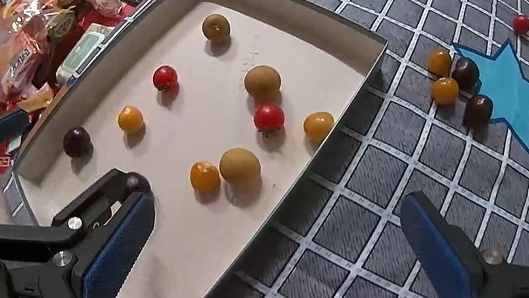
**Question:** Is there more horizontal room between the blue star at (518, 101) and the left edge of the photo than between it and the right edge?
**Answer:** Yes

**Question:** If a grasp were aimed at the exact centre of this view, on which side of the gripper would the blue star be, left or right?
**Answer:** Right

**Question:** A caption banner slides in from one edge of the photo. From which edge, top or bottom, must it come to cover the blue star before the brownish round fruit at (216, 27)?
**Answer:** Bottom

